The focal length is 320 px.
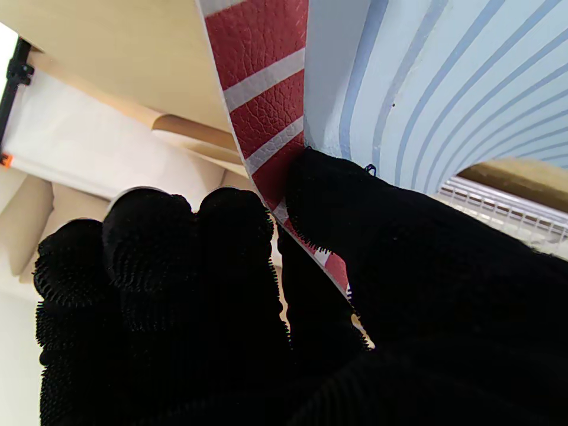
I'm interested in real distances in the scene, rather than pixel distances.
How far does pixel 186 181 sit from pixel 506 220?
53.6cm

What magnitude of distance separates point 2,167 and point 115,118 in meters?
0.227

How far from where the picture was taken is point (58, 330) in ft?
0.293

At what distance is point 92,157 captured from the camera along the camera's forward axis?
0.615 meters

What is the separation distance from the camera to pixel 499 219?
0.317 metres

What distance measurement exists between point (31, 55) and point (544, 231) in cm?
80.7

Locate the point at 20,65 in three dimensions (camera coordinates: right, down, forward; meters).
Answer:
(-0.481, -0.269, 0.569)

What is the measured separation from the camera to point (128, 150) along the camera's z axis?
2.056 ft

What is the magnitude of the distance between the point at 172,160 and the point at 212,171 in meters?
0.081

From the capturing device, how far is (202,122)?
53.7 centimetres

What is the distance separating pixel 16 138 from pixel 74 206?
15.9 cm

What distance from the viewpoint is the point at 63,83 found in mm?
596

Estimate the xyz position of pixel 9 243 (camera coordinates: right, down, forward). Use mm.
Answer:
(-525, 58, 595)

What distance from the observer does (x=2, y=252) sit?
0.594m

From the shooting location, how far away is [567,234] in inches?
12.07

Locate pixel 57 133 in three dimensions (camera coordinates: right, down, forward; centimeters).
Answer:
(-43.3, -15.2, 60.0)

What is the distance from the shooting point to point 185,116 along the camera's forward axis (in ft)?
1.767

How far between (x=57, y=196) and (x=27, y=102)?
0.182m
